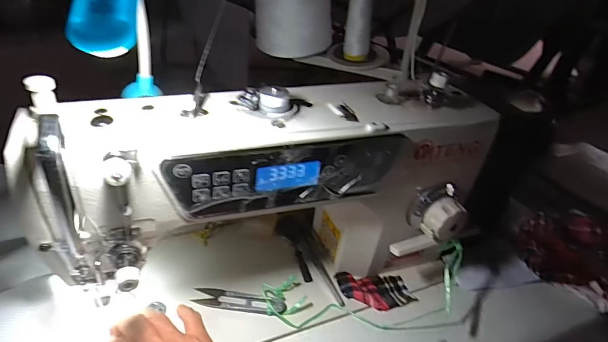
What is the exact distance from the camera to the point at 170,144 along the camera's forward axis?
28.0cm

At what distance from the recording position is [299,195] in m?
0.340

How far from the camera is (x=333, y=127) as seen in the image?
1.070 ft

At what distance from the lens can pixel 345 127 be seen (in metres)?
0.330

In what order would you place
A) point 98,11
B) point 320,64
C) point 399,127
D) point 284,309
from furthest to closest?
point 320,64
point 284,309
point 399,127
point 98,11

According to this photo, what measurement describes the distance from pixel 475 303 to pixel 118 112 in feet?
1.395

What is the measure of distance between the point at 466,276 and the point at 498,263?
2.02 inches

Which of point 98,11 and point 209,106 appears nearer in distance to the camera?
point 98,11

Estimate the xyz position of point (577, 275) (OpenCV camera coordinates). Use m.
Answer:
(0.328, 0.125, 0.474)

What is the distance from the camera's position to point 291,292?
1.443ft

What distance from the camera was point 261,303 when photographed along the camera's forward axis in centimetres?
41.7

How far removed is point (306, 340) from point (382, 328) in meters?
0.083

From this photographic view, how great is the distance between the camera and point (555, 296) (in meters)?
0.462

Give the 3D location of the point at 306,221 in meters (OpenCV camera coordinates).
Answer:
(0.002, 0.069, 0.521)

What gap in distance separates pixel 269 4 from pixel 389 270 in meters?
0.506

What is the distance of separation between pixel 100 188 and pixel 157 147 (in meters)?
0.049

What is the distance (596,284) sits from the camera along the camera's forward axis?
457mm

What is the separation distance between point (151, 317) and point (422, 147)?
11.88 inches

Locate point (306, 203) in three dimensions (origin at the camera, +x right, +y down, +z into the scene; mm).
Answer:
(2, 30, 348)

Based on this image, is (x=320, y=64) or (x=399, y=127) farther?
(x=320, y=64)

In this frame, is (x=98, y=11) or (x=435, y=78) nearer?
(x=98, y=11)

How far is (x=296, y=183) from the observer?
33.5cm

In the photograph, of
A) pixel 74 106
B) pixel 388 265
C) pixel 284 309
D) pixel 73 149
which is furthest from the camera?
pixel 388 265
